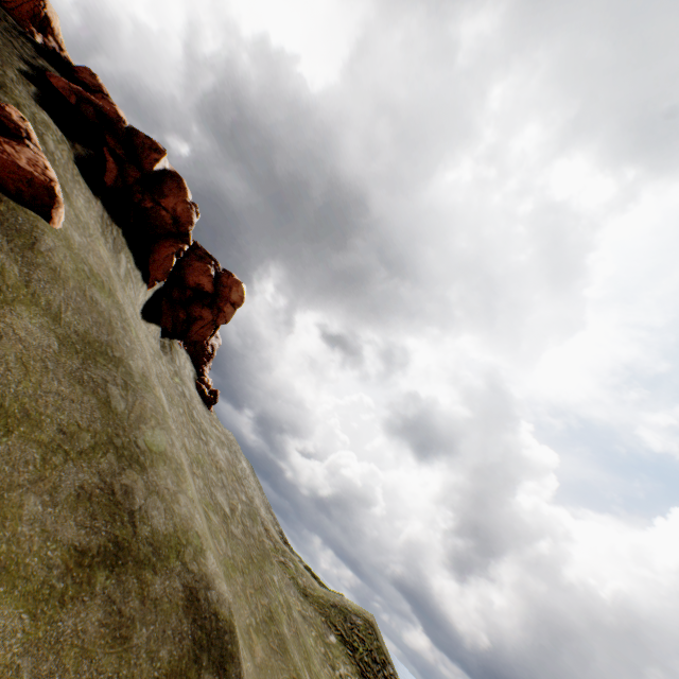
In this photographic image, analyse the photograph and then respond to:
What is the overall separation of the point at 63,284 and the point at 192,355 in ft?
70.9

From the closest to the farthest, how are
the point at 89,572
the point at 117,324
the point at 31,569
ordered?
the point at 31,569 < the point at 89,572 < the point at 117,324

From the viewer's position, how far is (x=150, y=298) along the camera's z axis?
22875 millimetres

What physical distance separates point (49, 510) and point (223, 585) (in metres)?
7.33

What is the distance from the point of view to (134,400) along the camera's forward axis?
43.0ft

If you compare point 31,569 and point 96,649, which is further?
point 96,649

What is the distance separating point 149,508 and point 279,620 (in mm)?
15803

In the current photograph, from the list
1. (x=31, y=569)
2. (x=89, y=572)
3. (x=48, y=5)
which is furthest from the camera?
(x=48, y=5)

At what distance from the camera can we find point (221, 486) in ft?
76.7

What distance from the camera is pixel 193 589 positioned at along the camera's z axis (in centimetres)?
1136

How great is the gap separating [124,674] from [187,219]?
22.3 metres

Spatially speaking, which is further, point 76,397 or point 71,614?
point 76,397

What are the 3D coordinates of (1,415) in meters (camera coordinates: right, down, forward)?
(-7.76, 1.74, 7.79)

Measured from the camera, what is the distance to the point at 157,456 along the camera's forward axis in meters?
12.9

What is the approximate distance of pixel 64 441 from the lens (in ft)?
30.7

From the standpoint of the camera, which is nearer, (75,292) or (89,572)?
(89,572)

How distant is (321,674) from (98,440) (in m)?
26.7

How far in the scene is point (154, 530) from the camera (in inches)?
429

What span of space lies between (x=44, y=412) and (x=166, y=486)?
5.17 metres

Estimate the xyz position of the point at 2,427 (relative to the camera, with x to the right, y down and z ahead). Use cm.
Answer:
(-767, 199, 773)

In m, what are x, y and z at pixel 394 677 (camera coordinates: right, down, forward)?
(5.69, 35.18, 35.34)

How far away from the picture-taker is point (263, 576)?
22344mm

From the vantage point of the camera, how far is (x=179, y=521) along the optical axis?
40.9 feet
